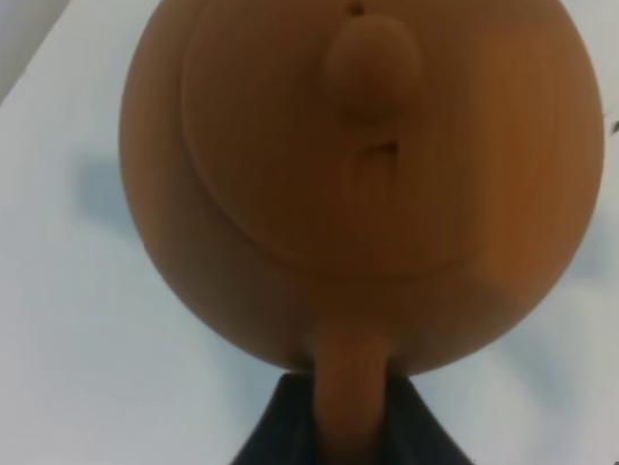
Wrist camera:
Query: distance from camera to the spot at pixel (25, 184)? Roughly is fine.
Result: 28 cm
Query: Distance of the spot at pixel (323, 422) from the lens? Roughly is fine.
Result: 9 cm
Query: Which is at less depth: the spot at pixel (491, 458) or the spot at pixel (367, 412)?
Result: The spot at pixel (367, 412)
Query: is the spot at pixel (89, 458) nearer to camera compared to the spot at pixel (419, 416)
Result: Nope
Query: How far is the spot at pixel (540, 386) from where the picture was taken? Roughly is fine.
Result: 22 cm
Query: how far apart the spot at pixel (540, 386) and the spot at pixel (89, 458)
Roughly is fine.
Result: 17 cm
